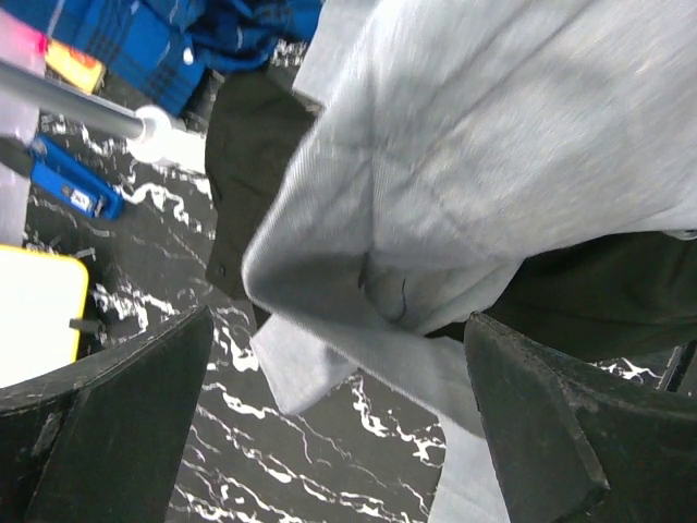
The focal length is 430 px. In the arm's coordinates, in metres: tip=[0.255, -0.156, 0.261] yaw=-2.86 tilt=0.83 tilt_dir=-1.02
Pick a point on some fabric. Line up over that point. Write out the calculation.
Fabric: at (160, 44)
Spot straight below the gripper: (418, 263)
Offset right in the picture ≈ -0.257 m
Offset up in the picture ≈ 0.216 m
Picture right, in the arm's axes = (cos(yaw), sin(yaw)) = (cos(-2.86), sin(-2.86)) = (-0.961, -0.278)
Picture up, in the arm's axes = (-sin(yaw), cos(yaw)) = (0.278, -0.961)
Move = offset right × picture right + offset up × picture up = -0.257 × (-0.961, -0.278) + 0.216 × (0.278, -0.961) = (0.307, -0.136) m
Goal = tip + move = (0.255, -0.156) + (0.307, -0.136) = (0.562, -0.292) m
Length of the move = √(0.307² + (-0.136)²) = 0.336 m
Lined up already (within 0.02 m)? 0.336 ≥ 0.02, so no
